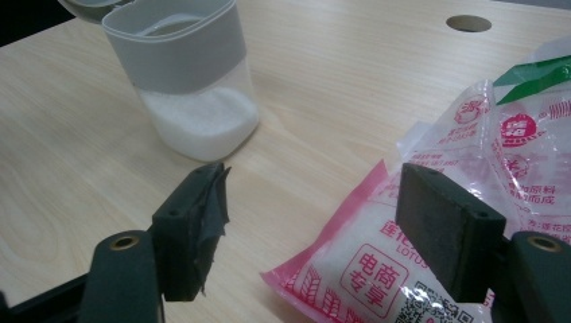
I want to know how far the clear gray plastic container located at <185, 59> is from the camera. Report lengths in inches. ~6.6 inches
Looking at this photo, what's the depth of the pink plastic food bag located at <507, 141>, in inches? ~6.5 inches
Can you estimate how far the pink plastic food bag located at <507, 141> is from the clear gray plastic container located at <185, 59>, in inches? ~7.4 inches
